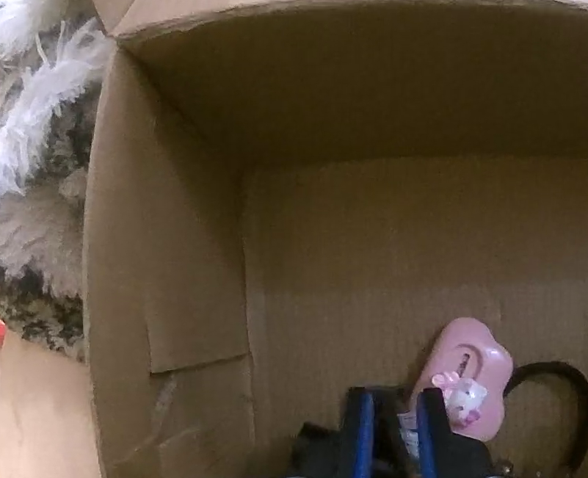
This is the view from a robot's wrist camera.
Operator: Any idea how far the surface at (124, 56) is from the surface at (10, 178) (millimetres)? Answer in a sentence.
Robot: A straight line from the surface at (124, 56) to the surface at (10, 178) would be 117 mm long.
Operator: Looking at this photo, what's the depth of the surface at (10, 178) (millimetres)? Answer in a sentence.
Robot: The distance from the camera to the surface at (10, 178) is 179 mm.
Operator: Now determine: the surface at (535, 1) or the surface at (536, 180), which is farther from the camera? Answer in a sentence.
Robot: For the surface at (535, 1) versus the surface at (536, 180), the deeper object is the surface at (536, 180).
Operator: Checking: how far is the surface at (287, 1) from my camera right now (millimetres)? Answer in a sentence.
Robot: The surface at (287, 1) has a depth from the camera of 92 mm.
